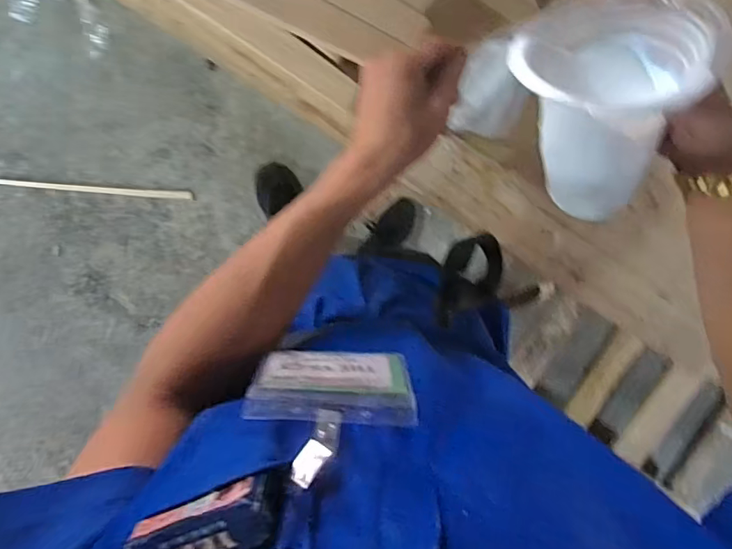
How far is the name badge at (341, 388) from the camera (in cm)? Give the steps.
Edges: (246, 391), (416, 400)
Real size ≈ 11.1 cm
Size in the image = √((416 - 246)² + (400 - 391)²) = 170 px
Focal length ≈ 500 px
Distance from the camera = focal length · real size / size in the image = 500 · 11.1 / 170 = 32.6 cm
